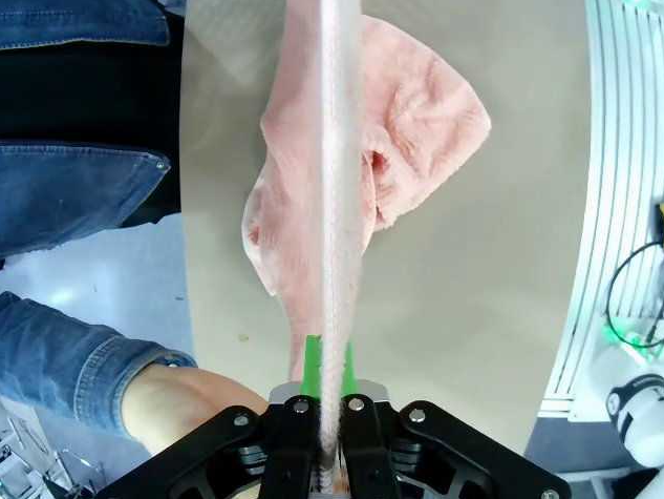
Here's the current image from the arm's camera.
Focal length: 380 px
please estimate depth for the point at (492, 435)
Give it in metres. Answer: Around 0.543 metres
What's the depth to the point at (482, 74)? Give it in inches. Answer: Around 16.9 inches
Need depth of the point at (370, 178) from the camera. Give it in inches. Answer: Around 17.0 inches
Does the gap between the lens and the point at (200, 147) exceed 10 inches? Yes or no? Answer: Yes
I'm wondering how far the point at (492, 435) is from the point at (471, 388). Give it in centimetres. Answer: Around 11.0 centimetres
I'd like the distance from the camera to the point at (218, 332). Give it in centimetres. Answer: Around 61.6 centimetres
